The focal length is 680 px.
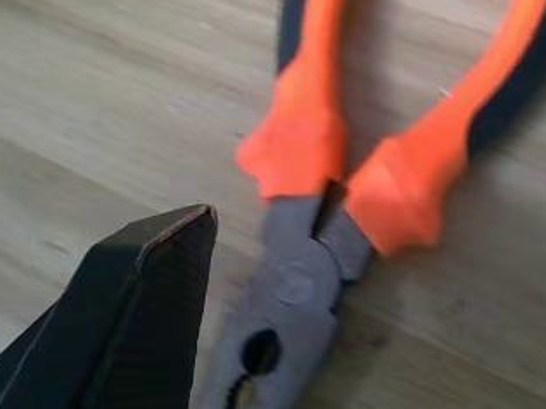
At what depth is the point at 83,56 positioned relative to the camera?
0.17 m

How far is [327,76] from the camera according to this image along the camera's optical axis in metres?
0.13

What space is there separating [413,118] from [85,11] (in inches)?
3.31

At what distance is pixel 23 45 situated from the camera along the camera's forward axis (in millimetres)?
168

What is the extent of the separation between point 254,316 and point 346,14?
0.232ft

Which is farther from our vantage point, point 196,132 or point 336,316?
point 196,132

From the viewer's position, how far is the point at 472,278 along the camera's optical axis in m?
0.13

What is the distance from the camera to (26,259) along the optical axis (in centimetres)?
15.5

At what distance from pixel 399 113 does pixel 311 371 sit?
57 mm

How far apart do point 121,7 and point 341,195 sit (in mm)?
76

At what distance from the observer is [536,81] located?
0.13 m

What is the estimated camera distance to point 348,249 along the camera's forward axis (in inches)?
4.92

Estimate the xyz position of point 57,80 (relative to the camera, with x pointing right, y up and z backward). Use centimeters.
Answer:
(-5.0, 2.9, -16.4)

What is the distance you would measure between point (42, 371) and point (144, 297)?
0.044 ft

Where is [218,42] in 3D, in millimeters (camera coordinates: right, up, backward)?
(-12, 38, -158)

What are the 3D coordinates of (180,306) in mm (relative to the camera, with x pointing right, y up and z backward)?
(-11, -13, -89)

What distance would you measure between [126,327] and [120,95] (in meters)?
0.10

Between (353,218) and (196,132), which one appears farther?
(196,132)

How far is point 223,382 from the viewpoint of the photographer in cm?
12.5

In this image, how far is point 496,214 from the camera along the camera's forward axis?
0.13m
